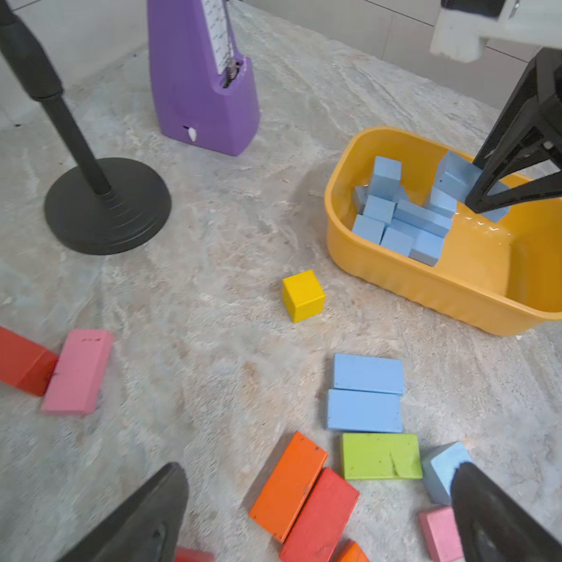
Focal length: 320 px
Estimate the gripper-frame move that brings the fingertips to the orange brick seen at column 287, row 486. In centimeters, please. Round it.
Go 2 centimeters left, 12 centimeters down and 7 centimeters forward.
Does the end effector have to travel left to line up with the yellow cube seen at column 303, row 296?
Yes
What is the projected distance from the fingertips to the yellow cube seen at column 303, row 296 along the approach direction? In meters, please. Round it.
Roughly 0.17 meters.
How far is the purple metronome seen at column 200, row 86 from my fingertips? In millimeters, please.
348 millimeters from the fingertips.
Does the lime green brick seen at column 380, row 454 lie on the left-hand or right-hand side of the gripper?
Right, I think.
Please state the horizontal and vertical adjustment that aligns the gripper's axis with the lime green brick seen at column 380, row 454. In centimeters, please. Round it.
Shift 4 centimeters right and 11 centimeters down.
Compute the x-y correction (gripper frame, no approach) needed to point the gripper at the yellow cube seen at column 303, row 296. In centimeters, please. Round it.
The sideways and vertical offset from the gripper's axis to the yellow cube seen at column 303, row 296 is 2 centimeters left and 4 centimeters down.
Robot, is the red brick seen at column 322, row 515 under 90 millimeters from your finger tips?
No
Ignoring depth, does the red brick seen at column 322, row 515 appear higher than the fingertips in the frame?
No.
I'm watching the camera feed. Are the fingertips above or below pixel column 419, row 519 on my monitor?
In the photo, the fingertips are above pixel column 419, row 519.
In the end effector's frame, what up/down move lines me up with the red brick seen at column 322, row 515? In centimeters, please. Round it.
In the gripper frame, the vertical correction needed to align with the red brick seen at column 322, row 515 is 13 centimeters down.
